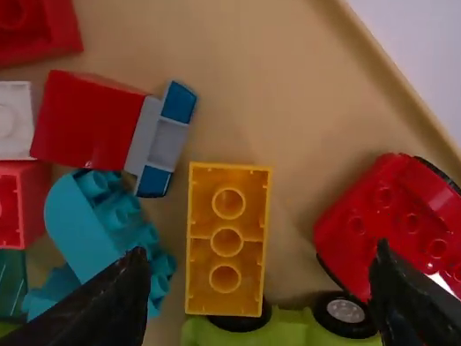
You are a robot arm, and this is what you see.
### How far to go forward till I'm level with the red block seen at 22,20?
Close to 56 millimetres.

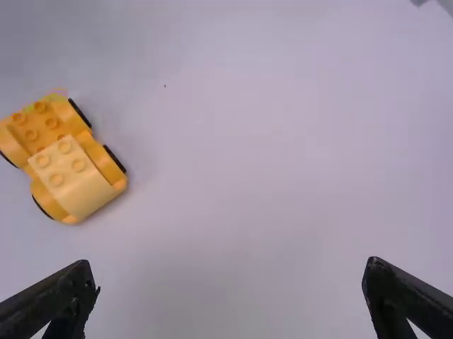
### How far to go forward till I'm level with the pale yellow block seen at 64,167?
Close to 95 millimetres.

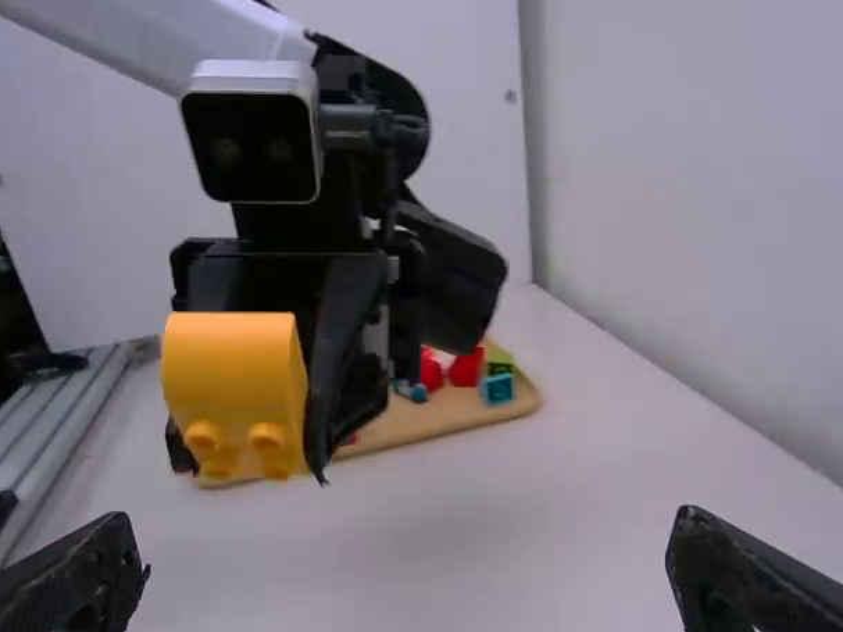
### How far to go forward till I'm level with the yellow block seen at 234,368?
Close to 43 millimetres.

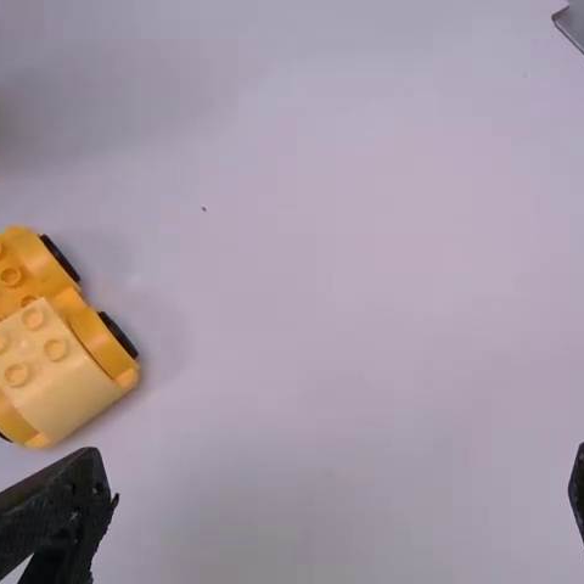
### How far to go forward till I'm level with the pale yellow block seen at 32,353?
Close to 88 millimetres.

